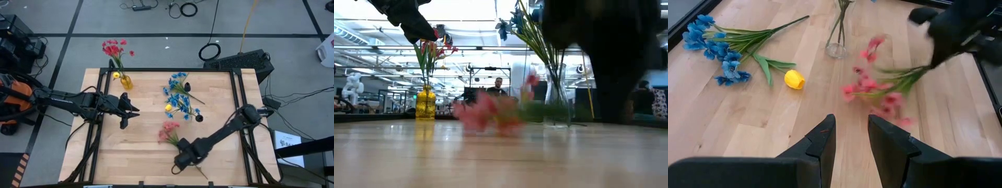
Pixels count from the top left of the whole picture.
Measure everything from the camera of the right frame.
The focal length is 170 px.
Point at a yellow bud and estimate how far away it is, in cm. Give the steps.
Location: (793, 79)
Edges: (784, 74), (804, 84)
Span in the image = √((804 − 784)² + (84 − 74)²) = 22 px
Physical span ≈ 4.2 cm
Depth = focal length × physical span / span in the image = 170 × 4.2 / 22 = 32.5 cm
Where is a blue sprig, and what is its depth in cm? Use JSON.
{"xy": [720, 52], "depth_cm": 32.9}
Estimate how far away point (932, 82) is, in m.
0.402
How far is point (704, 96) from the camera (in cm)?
31.5
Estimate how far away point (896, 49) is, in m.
0.449
